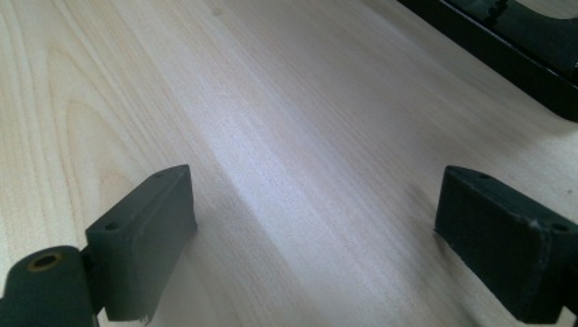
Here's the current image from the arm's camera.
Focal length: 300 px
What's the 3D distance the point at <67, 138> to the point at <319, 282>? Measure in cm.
11.4
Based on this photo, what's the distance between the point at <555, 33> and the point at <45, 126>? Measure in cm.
21.8
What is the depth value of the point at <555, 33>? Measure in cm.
12.5
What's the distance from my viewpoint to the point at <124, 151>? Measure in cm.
11.6
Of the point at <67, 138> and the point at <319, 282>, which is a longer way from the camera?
point at <67, 138>
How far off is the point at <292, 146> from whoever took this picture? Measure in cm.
11.7
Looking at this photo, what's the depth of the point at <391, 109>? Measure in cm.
12.4
